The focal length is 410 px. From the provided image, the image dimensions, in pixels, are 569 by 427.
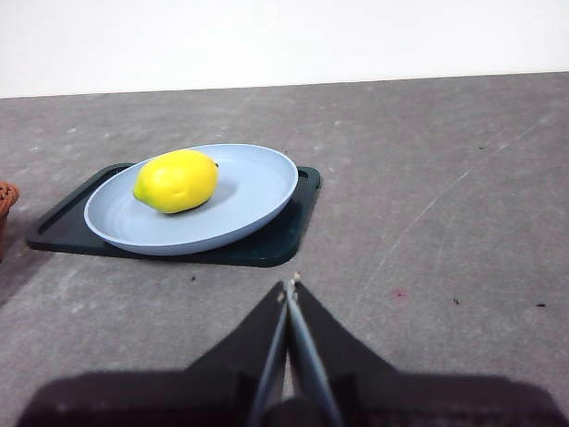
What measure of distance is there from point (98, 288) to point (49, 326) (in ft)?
0.143

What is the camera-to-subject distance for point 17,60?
0.816 metres

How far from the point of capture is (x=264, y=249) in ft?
1.118

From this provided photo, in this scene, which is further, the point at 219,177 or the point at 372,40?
the point at 372,40

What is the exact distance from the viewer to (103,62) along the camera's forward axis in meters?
0.789

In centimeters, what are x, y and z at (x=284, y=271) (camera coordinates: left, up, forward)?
(0.0, -4.6, 32.5)

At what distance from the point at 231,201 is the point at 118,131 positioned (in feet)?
1.080

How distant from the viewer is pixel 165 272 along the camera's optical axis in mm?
340

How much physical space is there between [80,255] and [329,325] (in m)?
0.336

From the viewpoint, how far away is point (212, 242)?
0.325 meters

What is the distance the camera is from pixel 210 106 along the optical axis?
0.700m

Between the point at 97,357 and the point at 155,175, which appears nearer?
the point at 97,357

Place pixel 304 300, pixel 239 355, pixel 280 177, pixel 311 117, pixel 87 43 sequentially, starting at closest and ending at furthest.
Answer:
pixel 239 355
pixel 304 300
pixel 280 177
pixel 311 117
pixel 87 43

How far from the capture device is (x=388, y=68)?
0.708m

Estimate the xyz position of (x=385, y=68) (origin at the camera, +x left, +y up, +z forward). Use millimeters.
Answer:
(-173, 247, 709)

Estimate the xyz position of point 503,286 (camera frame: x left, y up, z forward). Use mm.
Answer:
(-151, -50, 287)

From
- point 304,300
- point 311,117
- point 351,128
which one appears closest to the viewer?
point 304,300

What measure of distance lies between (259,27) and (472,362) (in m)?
0.635

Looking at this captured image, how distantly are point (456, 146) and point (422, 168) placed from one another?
6.6 centimetres

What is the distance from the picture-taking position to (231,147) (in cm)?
47.1

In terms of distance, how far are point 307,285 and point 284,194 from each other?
0.101 m

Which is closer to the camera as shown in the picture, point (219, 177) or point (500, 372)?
point (500, 372)

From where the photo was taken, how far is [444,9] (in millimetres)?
646
